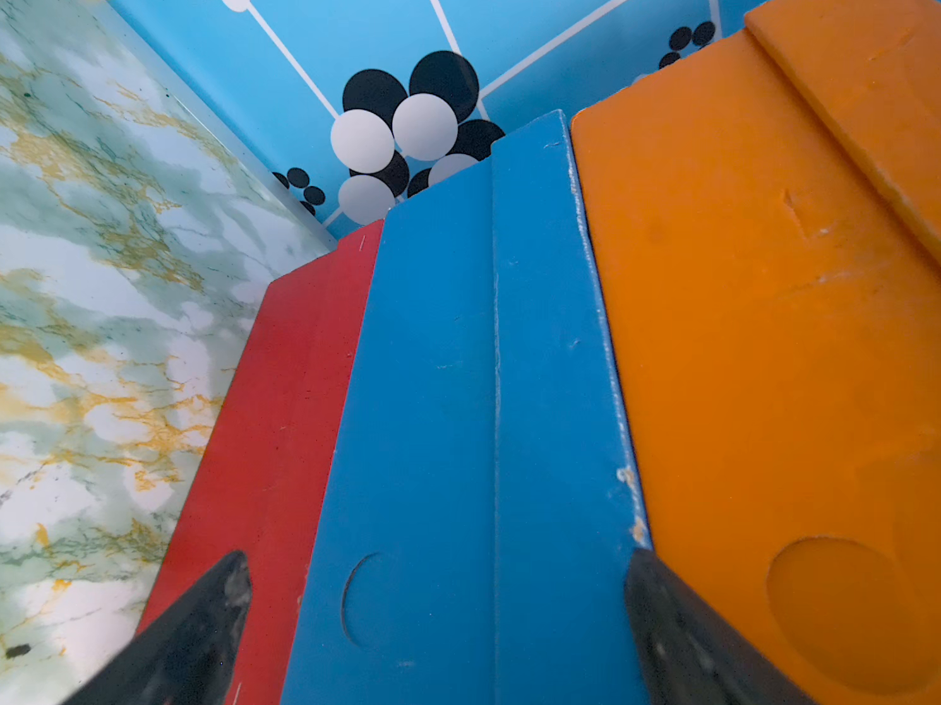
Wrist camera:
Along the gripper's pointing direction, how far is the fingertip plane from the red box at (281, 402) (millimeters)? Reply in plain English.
For the fingertips to be even with the red box at (281, 402), the arm must advance 141 millimeters.
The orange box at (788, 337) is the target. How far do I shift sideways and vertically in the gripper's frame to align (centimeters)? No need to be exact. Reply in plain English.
Aligning the claw with the orange box at (788, 337) in the gripper frame takes 10 centimeters to the right and 3 centimeters up.
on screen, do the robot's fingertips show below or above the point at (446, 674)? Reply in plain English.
In the shot, the robot's fingertips are above the point at (446, 674).
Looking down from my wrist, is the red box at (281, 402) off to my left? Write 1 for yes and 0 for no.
1
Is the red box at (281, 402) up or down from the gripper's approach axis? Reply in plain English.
In the end effector's frame, pointing straight at the red box at (281, 402) requires the gripper to move down.
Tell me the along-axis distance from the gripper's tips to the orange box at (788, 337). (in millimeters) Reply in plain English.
Moving straight along its axis, the tool tip reaches the level of the orange box at (788, 337) after 44 millimeters.
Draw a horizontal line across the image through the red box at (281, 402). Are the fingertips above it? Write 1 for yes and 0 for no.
0.
